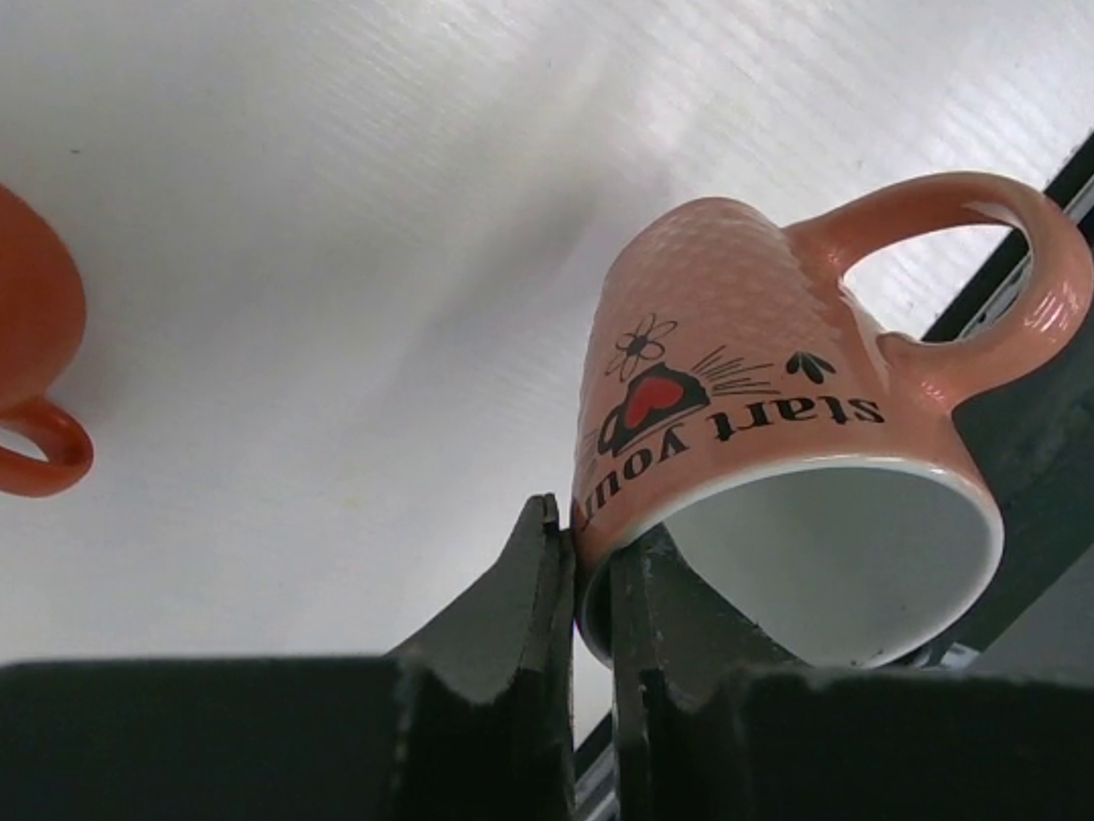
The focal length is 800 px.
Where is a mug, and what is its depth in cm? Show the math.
Pixel: (19, 293)
Edge pixels: (23, 202), (23, 494)
Size in pixels = 494 - 202 = 292 px
Real size ≈ 6.7 cm
Depth = focal length · real size / size in pixels = 800 · 6.7 / 292 = 18.4 cm
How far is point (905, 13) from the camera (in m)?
0.213
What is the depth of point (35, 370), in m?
0.176
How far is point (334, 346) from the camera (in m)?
0.216
